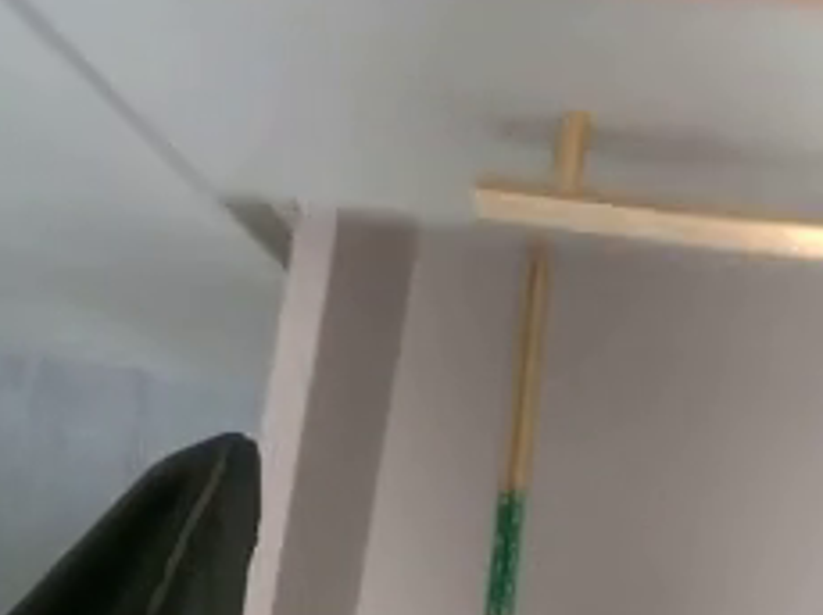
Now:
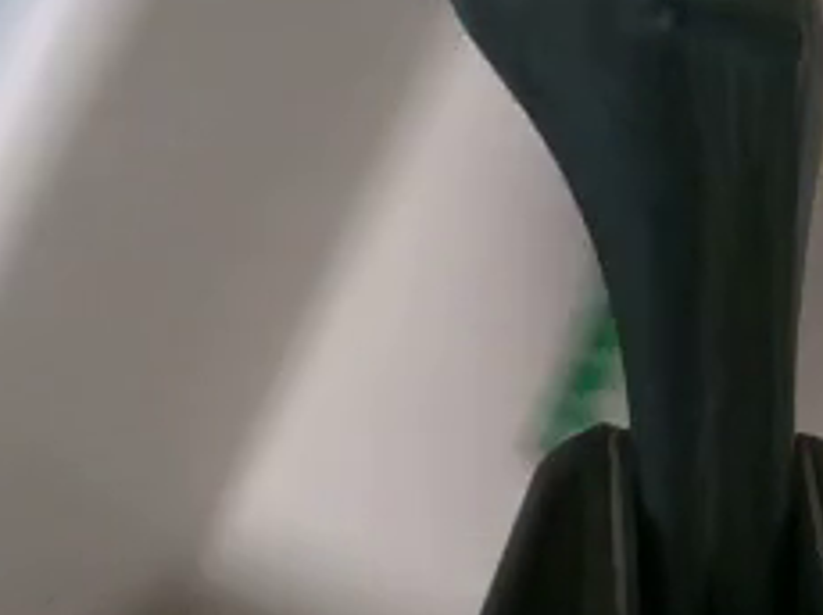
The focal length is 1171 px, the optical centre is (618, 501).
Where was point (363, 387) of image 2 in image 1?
[404, 611]
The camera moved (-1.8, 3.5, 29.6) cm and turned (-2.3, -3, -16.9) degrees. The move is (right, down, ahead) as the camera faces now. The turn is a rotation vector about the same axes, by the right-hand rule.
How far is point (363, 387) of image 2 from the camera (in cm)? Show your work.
In image 1: (404, 611)
Lens distortion: small
Corrected for the turn = (404, 611) rotated by (2.3, 3, 16.9) degrees = (451, 506)
Disparity in y = 506 − 387 = 119 px
Pixels from centre = 506 − 501 = 5 px
Depth = (focal length × move down − pixels from centre × move ahead) / disparity = (1171 × 3.5 − 5 × 29.6) / 119 = (4098.5 − 148) / 119 = 3950.5 / 119 = 33.2 cm
